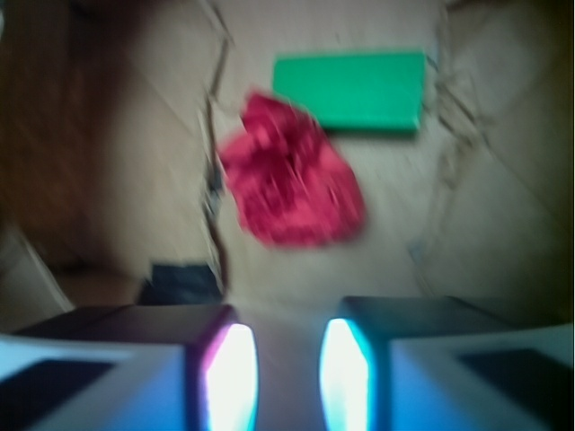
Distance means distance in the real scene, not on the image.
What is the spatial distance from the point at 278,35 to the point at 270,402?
0.181m

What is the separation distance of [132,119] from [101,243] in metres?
0.079

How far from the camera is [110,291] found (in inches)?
6.79

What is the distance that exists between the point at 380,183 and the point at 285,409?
0.397 feet

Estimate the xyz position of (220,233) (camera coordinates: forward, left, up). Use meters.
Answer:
(0.154, 0.027, -0.007)

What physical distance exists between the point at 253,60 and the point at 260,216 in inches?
3.07

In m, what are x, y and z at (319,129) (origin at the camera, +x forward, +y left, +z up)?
(0.121, -0.019, 0.037)

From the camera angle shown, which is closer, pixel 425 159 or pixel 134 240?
pixel 425 159

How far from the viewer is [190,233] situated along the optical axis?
15.9 centimetres

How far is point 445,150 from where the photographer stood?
0.381 ft

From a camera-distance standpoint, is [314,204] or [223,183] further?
[223,183]

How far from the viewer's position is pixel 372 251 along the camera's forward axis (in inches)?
5.06

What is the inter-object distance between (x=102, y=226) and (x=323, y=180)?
14.4 centimetres

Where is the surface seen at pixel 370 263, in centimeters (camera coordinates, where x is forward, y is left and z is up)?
(12.9, -4.3, -1.9)

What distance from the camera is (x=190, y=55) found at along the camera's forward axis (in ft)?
0.496

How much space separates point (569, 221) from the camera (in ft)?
0.332

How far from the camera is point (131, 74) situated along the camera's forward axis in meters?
0.165

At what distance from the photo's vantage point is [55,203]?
17.0 cm

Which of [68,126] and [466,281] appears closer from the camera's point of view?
[466,281]

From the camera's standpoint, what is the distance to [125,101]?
168 millimetres
